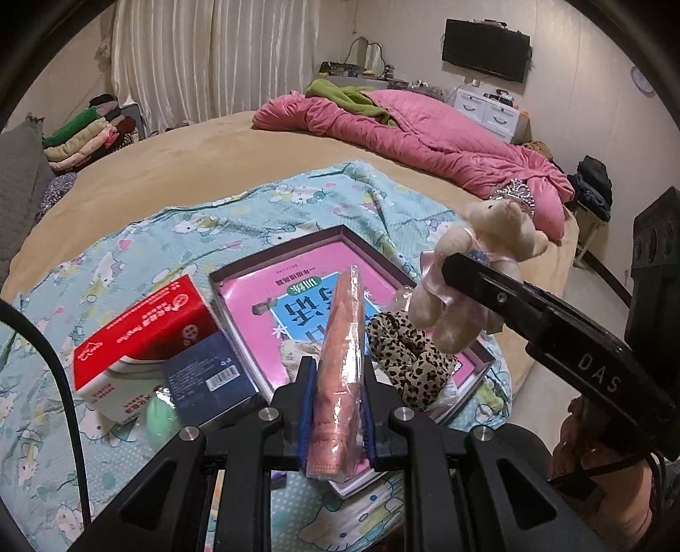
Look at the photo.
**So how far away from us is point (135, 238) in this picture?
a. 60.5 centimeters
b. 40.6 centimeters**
b

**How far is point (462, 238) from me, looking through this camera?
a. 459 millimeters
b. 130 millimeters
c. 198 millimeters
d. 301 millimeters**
b

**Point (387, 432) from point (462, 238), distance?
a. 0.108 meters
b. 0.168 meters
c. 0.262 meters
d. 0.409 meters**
a

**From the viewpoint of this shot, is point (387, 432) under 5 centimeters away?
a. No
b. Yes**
a

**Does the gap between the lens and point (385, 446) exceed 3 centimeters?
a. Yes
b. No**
a

